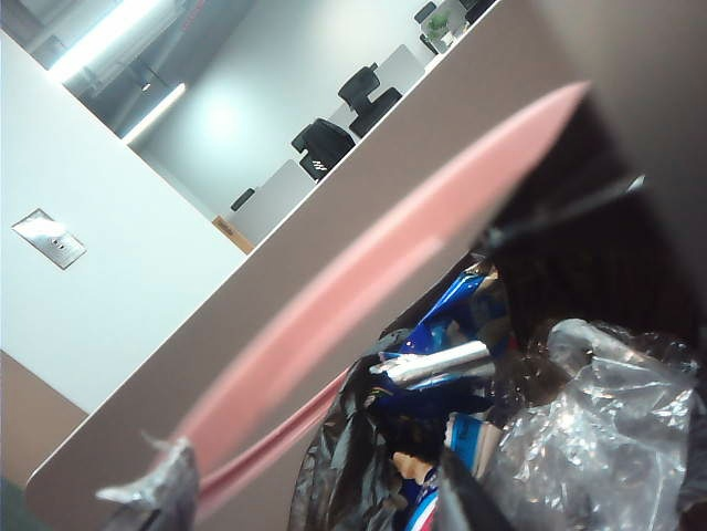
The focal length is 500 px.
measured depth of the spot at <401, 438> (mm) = 261
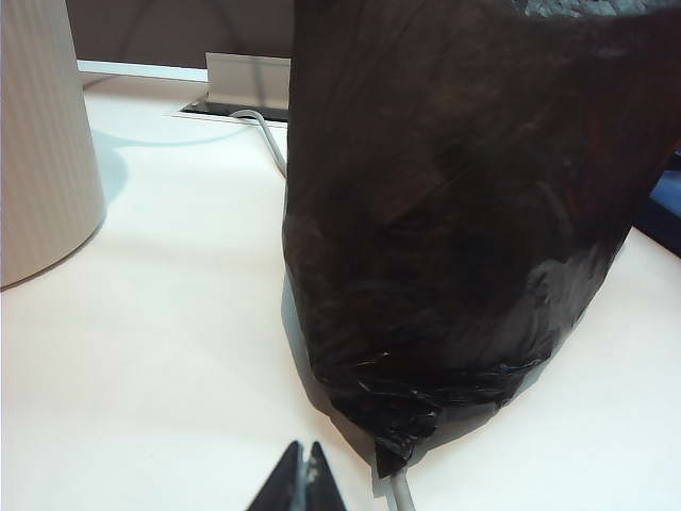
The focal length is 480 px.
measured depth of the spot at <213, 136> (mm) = 573
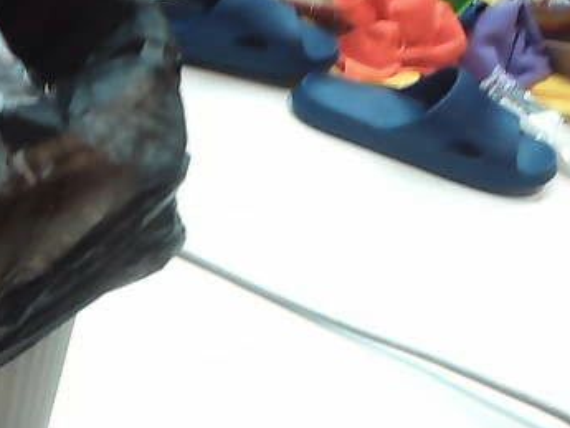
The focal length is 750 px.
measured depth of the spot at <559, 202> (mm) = 808
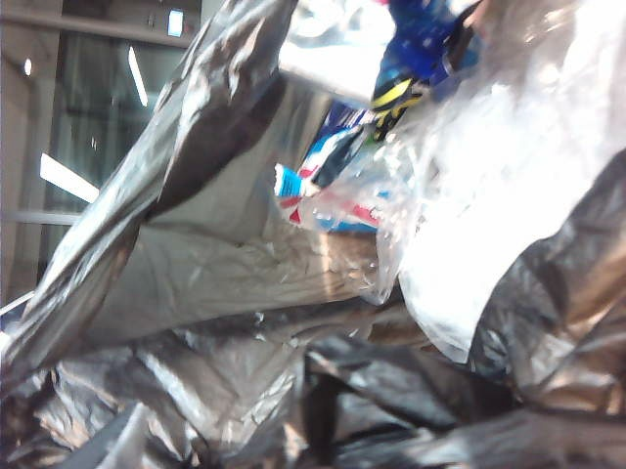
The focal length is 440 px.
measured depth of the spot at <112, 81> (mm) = 2944
